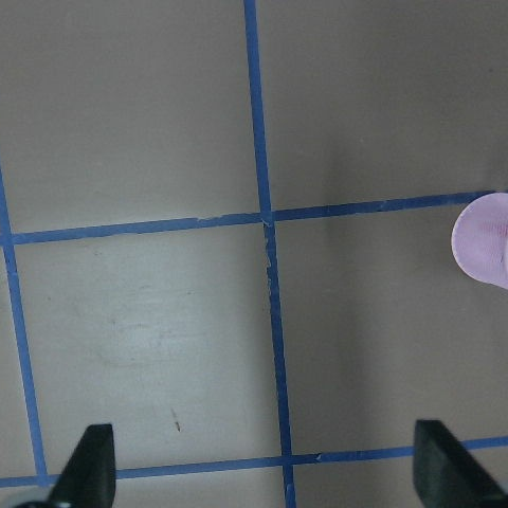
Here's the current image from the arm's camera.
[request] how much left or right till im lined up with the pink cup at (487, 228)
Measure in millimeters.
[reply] 194 mm right, approximately.
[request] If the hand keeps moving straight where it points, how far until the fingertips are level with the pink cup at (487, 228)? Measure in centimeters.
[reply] Looks like 23.6 cm.
